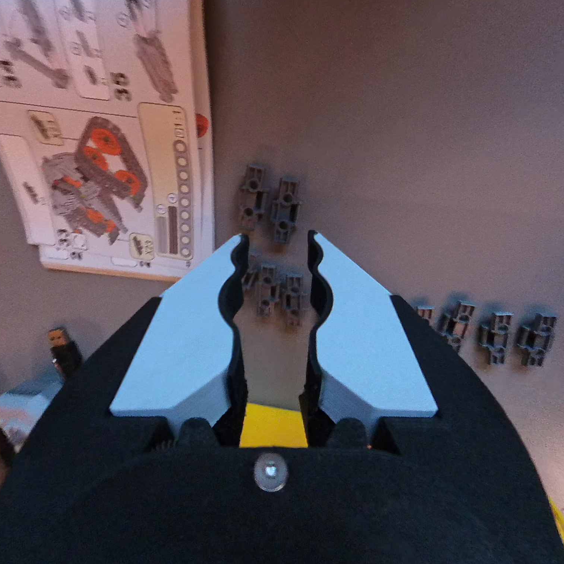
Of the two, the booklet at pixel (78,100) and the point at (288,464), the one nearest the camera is the point at (288,464).
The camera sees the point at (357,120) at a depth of 16 centimeters.
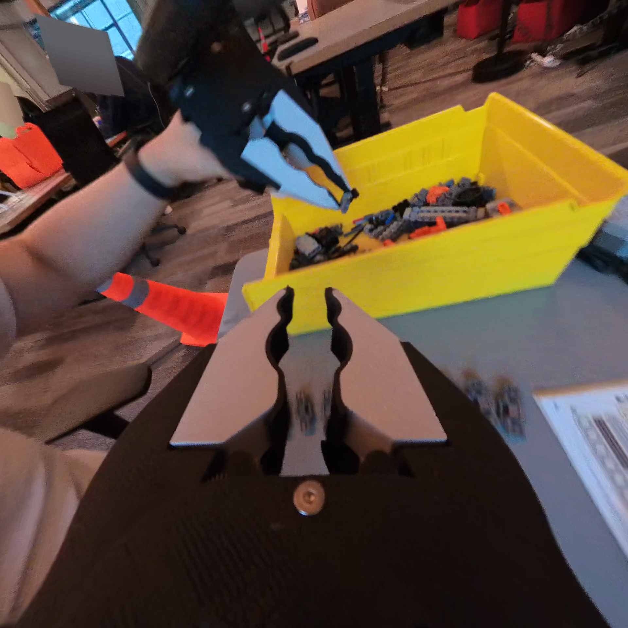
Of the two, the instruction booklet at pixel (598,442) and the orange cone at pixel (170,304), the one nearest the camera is the instruction booklet.
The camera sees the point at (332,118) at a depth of 153 centimeters.
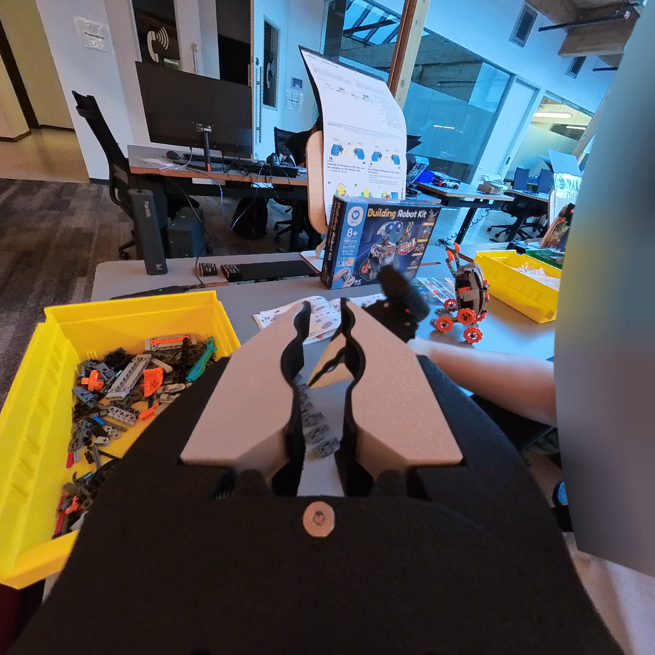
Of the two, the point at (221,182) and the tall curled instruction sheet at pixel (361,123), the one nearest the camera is the tall curled instruction sheet at pixel (361,123).
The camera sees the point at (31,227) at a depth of 232 centimeters.
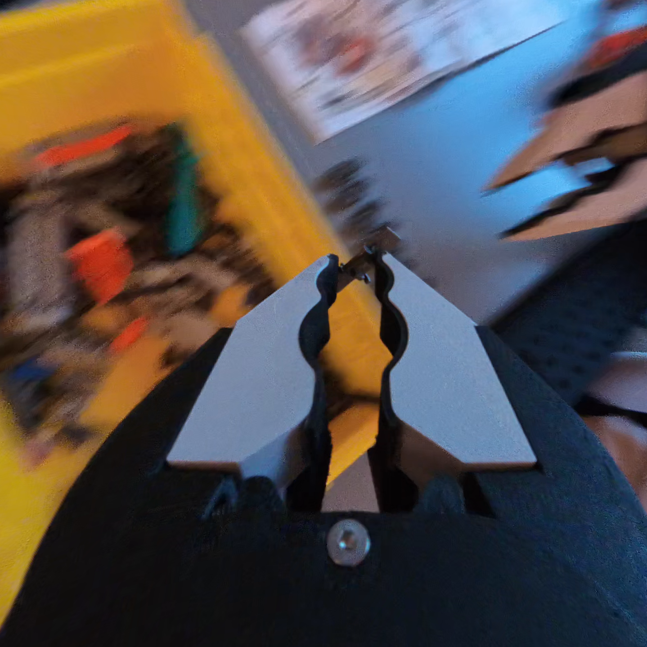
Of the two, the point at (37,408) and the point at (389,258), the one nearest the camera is the point at (389,258).
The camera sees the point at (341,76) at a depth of 32 centimeters.
